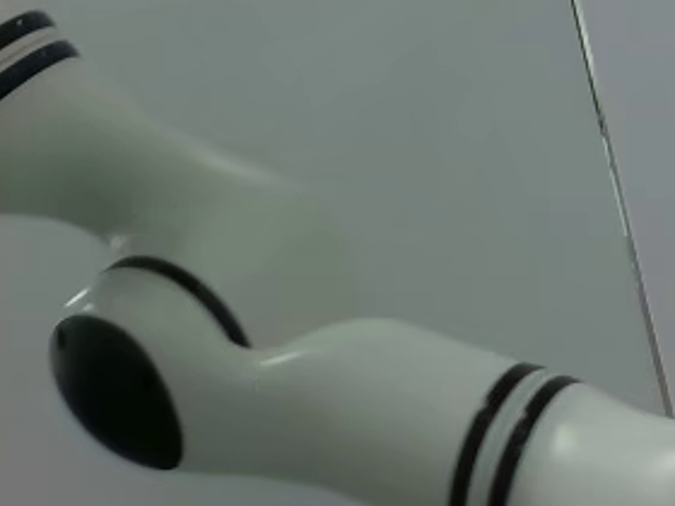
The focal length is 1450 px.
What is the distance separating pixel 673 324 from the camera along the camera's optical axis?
80.2 centimetres

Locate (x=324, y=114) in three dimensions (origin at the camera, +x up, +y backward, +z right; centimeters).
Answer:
(7.9, -82.4, -0.7)

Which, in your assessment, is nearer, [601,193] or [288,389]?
[288,389]

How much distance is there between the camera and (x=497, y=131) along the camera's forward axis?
2.681 feet

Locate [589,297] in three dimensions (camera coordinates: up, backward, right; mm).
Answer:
(-25, -806, 139)

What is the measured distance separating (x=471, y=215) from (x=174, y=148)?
0.35 m

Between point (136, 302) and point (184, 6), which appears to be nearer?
point (136, 302)

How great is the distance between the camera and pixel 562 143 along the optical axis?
814 mm

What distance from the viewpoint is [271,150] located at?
2.705 ft

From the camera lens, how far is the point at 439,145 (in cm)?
81.9

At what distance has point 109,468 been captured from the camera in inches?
32.03

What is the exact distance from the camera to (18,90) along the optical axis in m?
0.46

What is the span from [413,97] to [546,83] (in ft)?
0.24

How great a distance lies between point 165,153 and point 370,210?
346mm

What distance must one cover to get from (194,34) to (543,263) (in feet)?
0.78

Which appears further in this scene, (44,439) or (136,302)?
(44,439)

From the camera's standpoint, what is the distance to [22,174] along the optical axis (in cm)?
46.6

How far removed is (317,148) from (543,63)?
0.445ft

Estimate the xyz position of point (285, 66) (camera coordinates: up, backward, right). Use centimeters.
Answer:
(10.6, -82.8, -2.9)

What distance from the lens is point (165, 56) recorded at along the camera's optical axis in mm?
833
